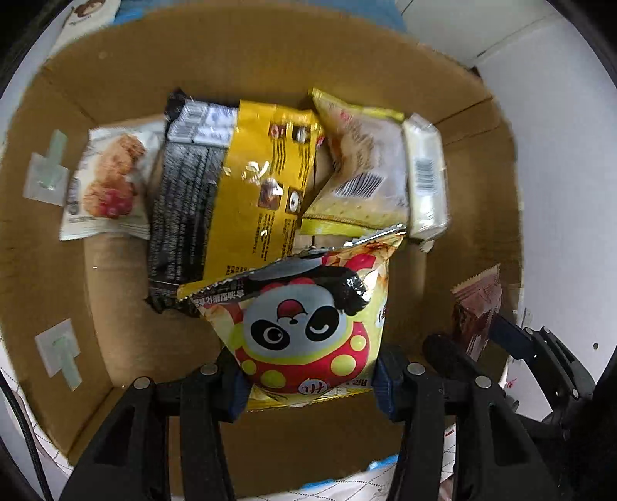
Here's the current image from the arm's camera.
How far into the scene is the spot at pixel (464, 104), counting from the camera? ~13.5 cm
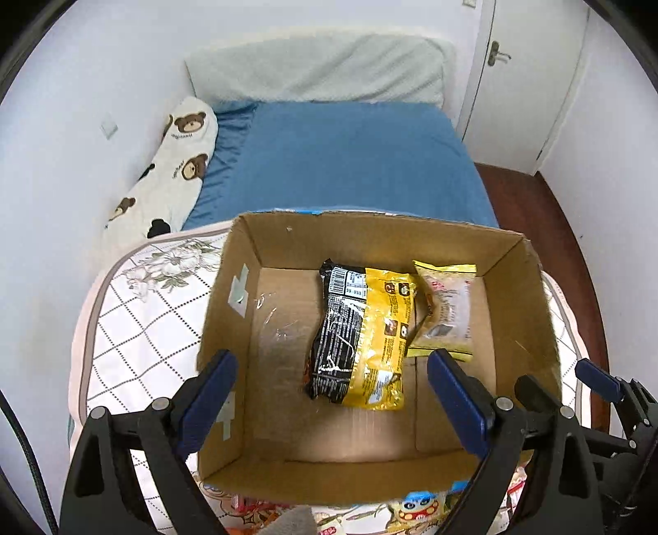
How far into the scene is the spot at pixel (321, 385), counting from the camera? ~23.6 cm
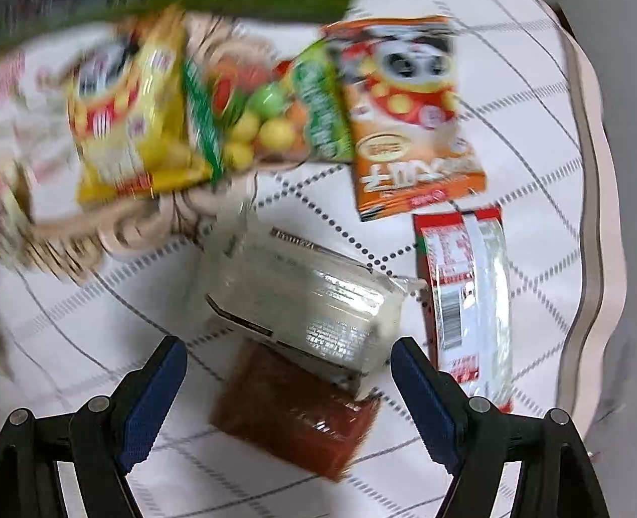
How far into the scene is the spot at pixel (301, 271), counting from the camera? ~14.9 cm
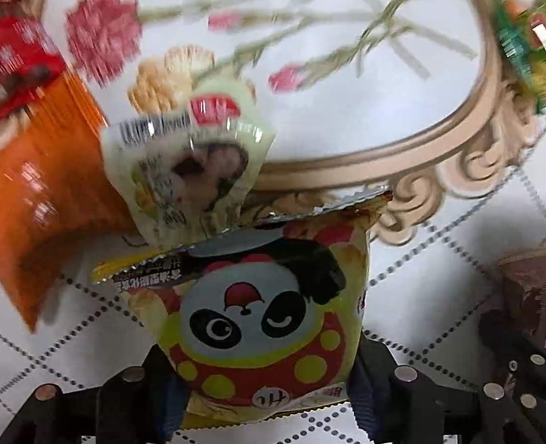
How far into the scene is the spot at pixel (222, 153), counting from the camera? ~10.7 cm
